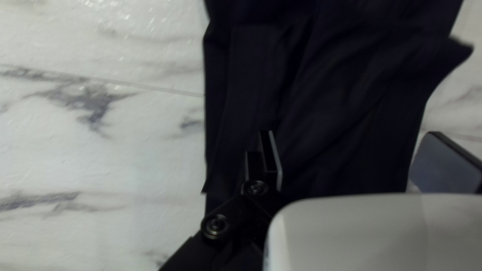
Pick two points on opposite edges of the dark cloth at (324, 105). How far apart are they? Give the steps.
True span ≈ 18.6 cm
Edge pixels: (205, 105), (424, 105)
Apparent span = 424 − 205 = 219 px
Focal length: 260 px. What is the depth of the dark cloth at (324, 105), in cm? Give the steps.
Depth = focal length × true span / apparent span = 260 × 18.6 / 219 = 22.1 cm
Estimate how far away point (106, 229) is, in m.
0.293
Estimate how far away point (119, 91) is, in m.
0.234
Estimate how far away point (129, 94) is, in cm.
23.4
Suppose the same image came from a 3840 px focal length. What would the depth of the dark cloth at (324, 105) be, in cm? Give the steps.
Depth = focal length × true span / apparent span = 3840 × 18.6 / 219 = 326.1 cm
